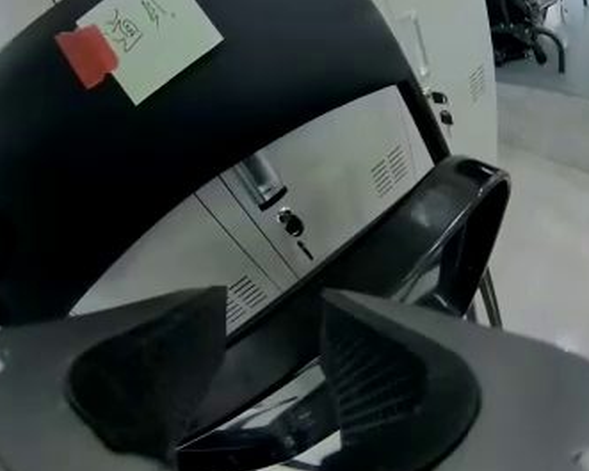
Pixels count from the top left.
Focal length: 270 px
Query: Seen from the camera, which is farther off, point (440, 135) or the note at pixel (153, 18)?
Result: The more distant is point (440, 135).
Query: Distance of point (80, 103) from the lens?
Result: Somewhere near 13.0 cm.
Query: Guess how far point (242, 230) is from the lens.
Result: I'd say 30.8 cm.
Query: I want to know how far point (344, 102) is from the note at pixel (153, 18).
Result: Close to 15.9 cm.
